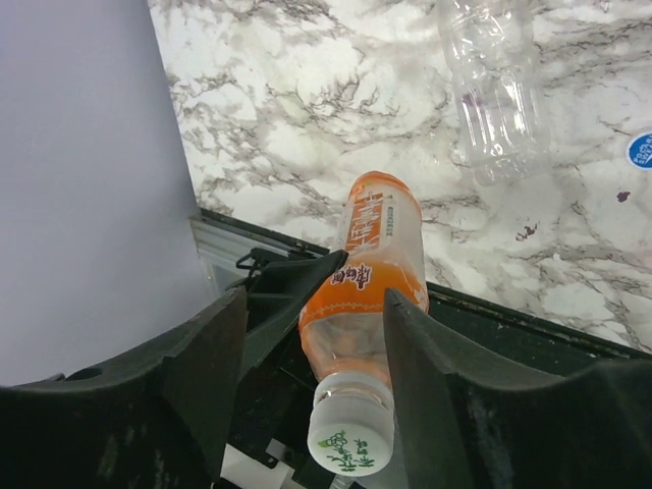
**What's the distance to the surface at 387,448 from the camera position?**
Maybe 0.134 meters.

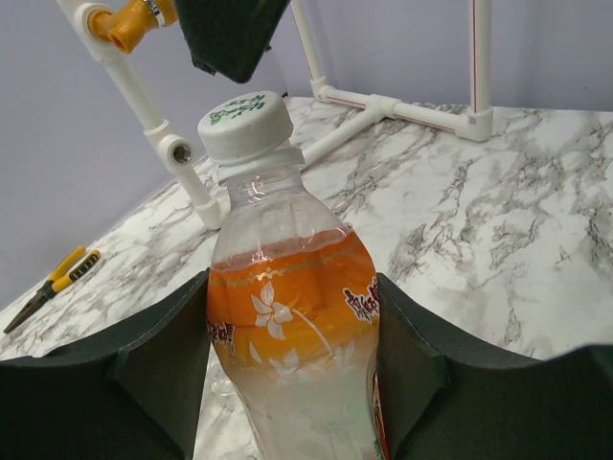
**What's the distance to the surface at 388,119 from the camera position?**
Maybe 0.680 meters.

